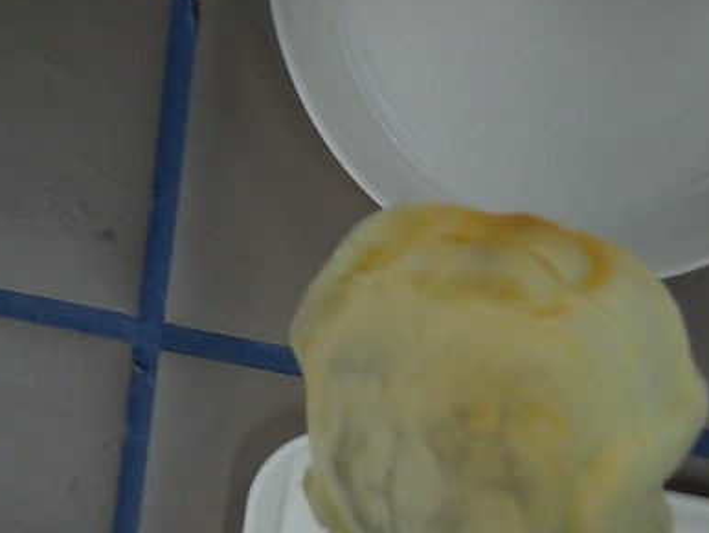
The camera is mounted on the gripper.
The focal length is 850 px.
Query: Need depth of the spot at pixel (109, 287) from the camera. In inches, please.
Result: around 12.5 inches
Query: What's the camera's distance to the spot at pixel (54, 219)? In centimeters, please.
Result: around 31.7 centimeters
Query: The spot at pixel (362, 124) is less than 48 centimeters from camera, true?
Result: yes
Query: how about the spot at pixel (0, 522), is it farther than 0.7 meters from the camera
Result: no
